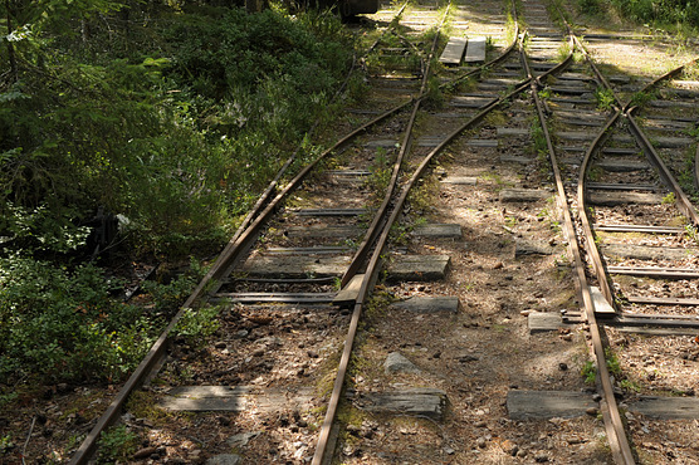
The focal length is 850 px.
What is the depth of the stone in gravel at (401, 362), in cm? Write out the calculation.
Edges: (384, 369), (419, 369)
True span ≈ 20.5 cm
Apparent span = 419 - 384 = 35 px
Depth = focal length × true span / apparent span = 850 × 20.5 / 35 = 497.9 cm
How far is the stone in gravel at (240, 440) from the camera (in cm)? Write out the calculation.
Edges: (226, 441), (258, 434)
True span ≈ 16.2 cm
Apparent span = √((258 - 226)² + (441 - 434)²) = 33 px
Depth = focal length × true span / apparent span = 850 × 16.2 / 33 = 417.3 cm
